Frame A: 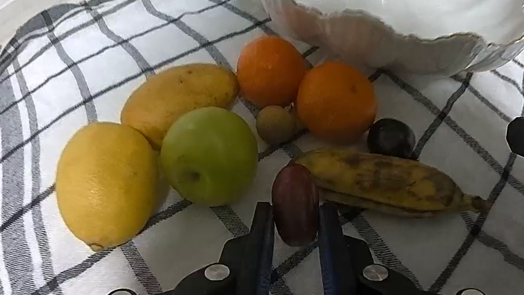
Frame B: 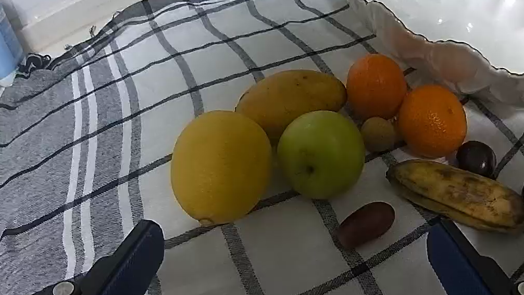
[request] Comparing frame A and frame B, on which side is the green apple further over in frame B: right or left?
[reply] right
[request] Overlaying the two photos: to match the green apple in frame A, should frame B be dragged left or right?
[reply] left
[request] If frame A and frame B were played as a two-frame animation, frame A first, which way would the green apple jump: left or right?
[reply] right
